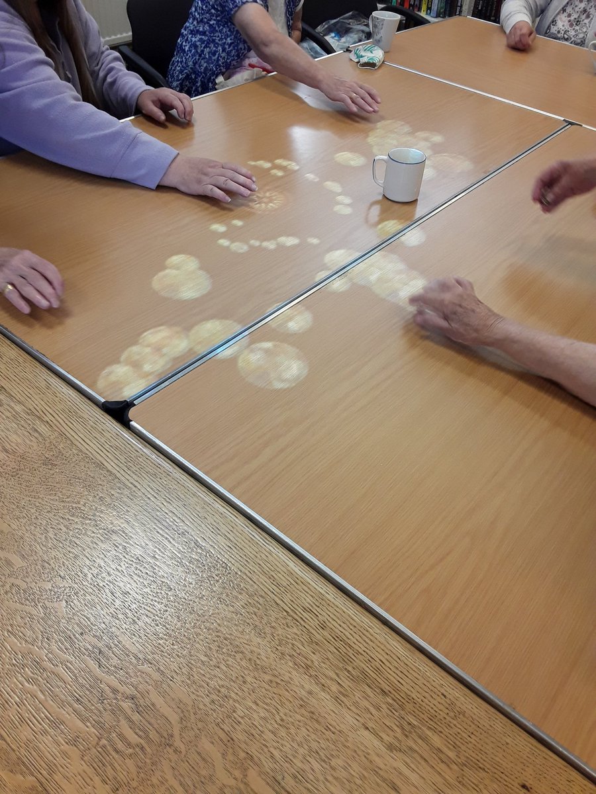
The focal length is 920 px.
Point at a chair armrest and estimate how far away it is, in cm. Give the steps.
Pixel: (142, 67)
Opposite edges: (118, 47), (168, 87)
Span in pixels = √((168 - 118)² + (87 - 47)²) = 64 px
True span ≈ 17.0 cm
Distance = focal length × true span / span in pixels = 920 × 17.0 / 64 = 244.4 cm
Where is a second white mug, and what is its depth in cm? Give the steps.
Pixel: (401, 174)
Opposite edges: (396, 200), (406, 148)
Span in pixels = √((406 - 396)² + (200 - 148)²) = 53 px
True span ≈ 10.2 cm
Distance = focal length × true span / span in pixels = 920 × 10.2 / 53 = 177.1 cm
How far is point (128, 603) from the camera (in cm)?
123.0
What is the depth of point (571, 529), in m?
1.318
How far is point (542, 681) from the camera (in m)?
1.204
